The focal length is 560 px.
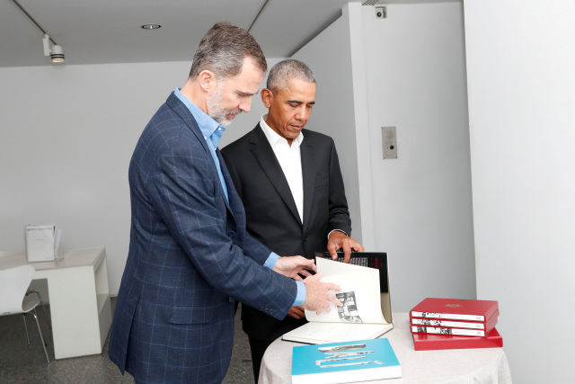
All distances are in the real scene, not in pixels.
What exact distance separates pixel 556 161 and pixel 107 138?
5.22m

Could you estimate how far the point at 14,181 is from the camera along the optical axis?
20.6 feet

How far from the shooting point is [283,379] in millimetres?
1519

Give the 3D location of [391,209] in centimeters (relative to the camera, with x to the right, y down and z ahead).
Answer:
(81, 14, 436)

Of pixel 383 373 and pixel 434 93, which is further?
pixel 434 93

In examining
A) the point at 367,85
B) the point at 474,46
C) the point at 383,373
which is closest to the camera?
the point at 383,373

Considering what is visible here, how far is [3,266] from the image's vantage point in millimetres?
4637

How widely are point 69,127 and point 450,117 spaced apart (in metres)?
4.25

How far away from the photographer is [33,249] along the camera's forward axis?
462cm

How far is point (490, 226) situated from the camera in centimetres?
281

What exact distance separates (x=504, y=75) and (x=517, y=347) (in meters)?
1.30

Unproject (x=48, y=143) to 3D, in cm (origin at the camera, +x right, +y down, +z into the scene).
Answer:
(-269, -55, 632)

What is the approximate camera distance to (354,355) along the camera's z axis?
4.99ft

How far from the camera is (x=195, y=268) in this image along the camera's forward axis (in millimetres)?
1629

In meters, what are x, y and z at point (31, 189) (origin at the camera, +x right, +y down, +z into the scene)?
(-2.87, -0.03, 6.31)

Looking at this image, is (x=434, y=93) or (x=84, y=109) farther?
(x=84, y=109)

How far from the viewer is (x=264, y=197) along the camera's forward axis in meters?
2.30

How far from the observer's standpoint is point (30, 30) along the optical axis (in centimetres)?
446

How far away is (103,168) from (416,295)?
3879mm

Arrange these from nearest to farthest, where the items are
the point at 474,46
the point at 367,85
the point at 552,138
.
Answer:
the point at 552,138
the point at 474,46
the point at 367,85

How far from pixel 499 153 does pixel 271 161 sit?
115 centimetres

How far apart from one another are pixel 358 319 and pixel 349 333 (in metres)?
0.09

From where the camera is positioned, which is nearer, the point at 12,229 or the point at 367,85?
the point at 367,85
